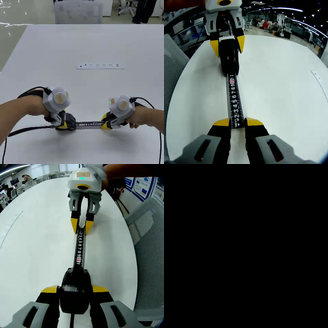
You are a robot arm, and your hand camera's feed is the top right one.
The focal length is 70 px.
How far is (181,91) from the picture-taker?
14.9cm

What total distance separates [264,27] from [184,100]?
18.586ft

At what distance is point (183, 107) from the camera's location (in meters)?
0.122

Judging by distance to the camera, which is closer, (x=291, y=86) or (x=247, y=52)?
(x=291, y=86)

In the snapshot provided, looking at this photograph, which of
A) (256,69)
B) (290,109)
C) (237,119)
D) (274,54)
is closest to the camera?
(237,119)

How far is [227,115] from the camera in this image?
12.7 cm

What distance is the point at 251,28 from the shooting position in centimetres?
410.8

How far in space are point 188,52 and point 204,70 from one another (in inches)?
54.89

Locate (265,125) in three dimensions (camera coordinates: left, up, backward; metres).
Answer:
(-0.039, -0.082, -0.118)

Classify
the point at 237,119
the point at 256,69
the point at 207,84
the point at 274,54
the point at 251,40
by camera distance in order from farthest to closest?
the point at 251,40, the point at 274,54, the point at 256,69, the point at 207,84, the point at 237,119

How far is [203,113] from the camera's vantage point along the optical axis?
122mm

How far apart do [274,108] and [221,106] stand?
4.39 inches

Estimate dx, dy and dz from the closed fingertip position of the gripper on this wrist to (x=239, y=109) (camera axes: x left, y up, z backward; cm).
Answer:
(0.1, 1.7, 0.0)

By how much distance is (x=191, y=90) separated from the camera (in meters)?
0.156

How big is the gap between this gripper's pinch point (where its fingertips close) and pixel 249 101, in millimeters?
40

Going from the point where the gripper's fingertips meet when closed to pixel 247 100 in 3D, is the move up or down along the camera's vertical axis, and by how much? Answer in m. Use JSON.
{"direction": "up", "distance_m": 0.027}

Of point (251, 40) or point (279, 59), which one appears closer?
point (279, 59)

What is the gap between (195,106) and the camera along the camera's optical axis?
12.9 cm

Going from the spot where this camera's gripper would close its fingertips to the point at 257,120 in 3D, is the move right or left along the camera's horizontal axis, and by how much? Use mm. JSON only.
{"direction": "right", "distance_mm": 27}

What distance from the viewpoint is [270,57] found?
0.893 ft

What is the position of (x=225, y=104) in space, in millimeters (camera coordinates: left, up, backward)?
(42, -46, -142)

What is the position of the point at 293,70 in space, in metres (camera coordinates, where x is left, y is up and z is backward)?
(-0.184, 0.043, -0.230)

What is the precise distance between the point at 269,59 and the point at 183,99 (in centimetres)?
31.4

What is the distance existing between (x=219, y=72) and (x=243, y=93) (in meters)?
0.098

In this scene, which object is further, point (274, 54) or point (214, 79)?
point (274, 54)

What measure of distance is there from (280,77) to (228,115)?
17.4cm

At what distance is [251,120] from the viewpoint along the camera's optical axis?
3.80 inches
